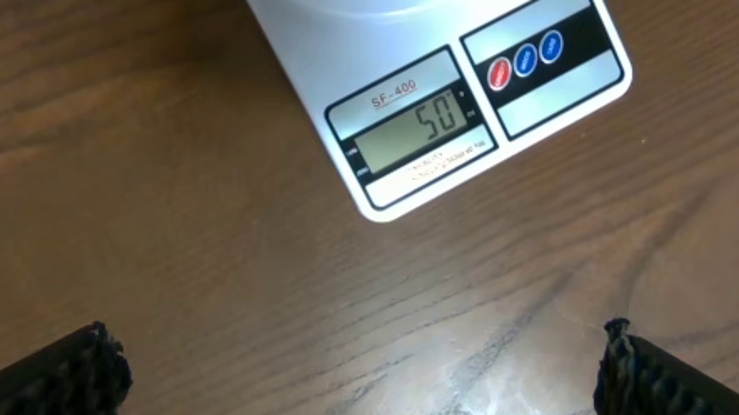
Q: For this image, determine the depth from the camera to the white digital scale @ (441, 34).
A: Looks like 25.4 centimeters.
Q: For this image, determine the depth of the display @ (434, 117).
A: Looks like 25.7 centimeters.
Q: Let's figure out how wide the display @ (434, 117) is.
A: Something like 1.9 centimeters.
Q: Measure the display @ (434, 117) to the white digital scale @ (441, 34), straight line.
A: About 3.9 centimeters apart.
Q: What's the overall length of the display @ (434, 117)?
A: close to 5.1 centimeters
